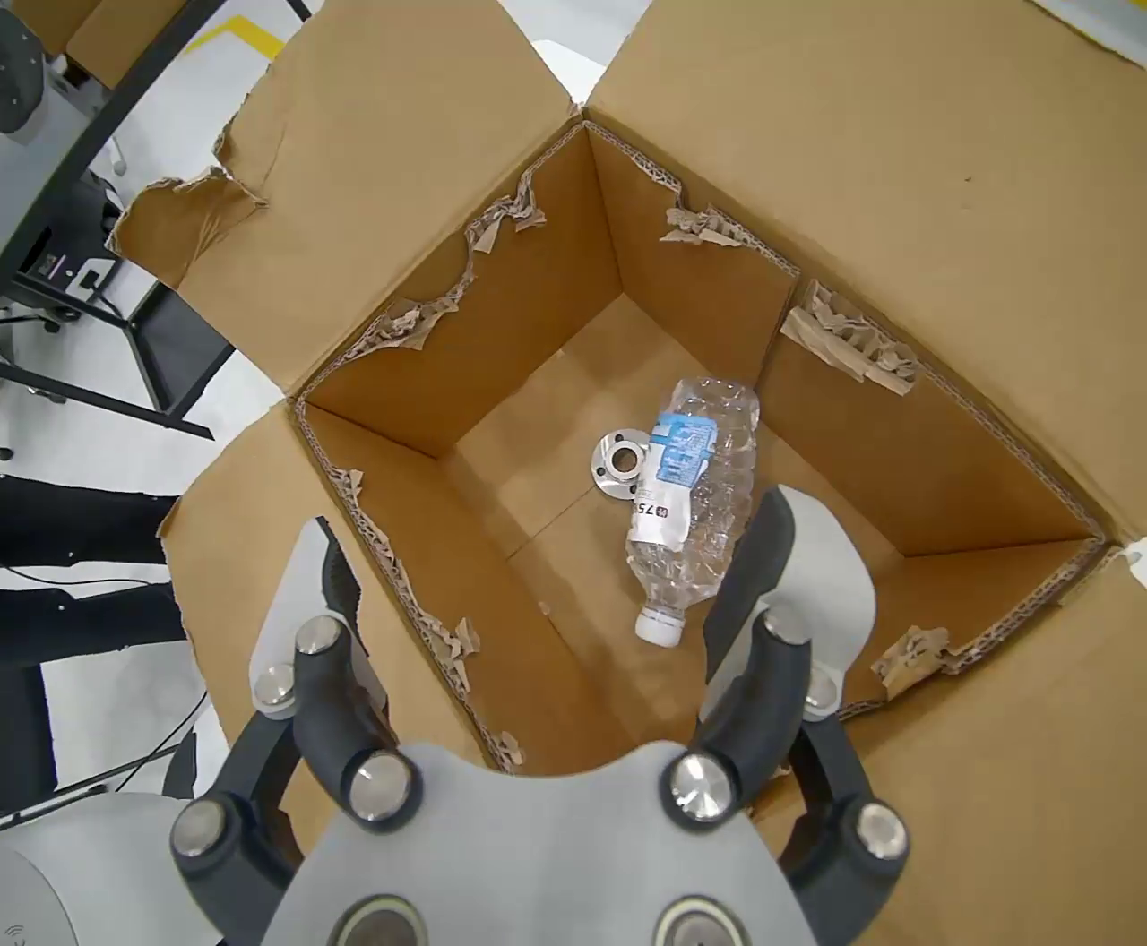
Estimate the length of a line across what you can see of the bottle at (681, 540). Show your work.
Physical span ≈ 18.2 cm
Edges: (653, 643), (726, 382)
Span in pixels = √((726 - 653)² + (643 - 382)²) = 271 px
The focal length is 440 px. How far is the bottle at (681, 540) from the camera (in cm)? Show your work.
Distance = focal length × physical span / span in pixels = 440 × 18.2 / 271 = 29.5 cm
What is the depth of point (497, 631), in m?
0.259
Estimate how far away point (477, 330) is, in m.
0.303
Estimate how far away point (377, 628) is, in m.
0.202
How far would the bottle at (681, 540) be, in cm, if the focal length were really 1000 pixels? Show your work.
Distance = focal length × physical span / span in pixels = 1000 × 18.2 / 271 = 67.2 cm
